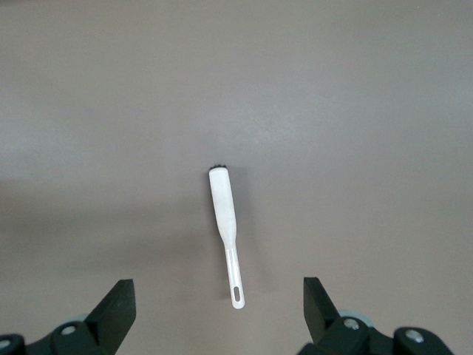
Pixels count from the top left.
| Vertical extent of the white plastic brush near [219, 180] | 7 cm |
